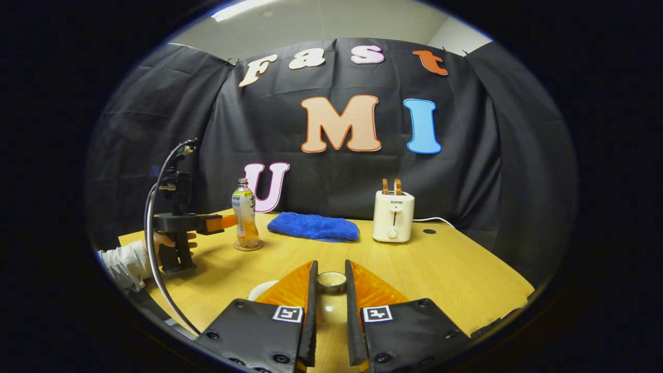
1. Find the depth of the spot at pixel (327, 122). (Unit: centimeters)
roughly 76.9cm
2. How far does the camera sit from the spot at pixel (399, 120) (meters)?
roughly 0.704m
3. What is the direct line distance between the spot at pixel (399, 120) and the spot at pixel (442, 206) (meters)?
roughly 0.552m
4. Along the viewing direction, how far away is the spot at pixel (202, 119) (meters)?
roughly 0.774m
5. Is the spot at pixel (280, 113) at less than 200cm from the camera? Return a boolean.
true
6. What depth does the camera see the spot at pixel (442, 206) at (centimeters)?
roughly 73.2cm
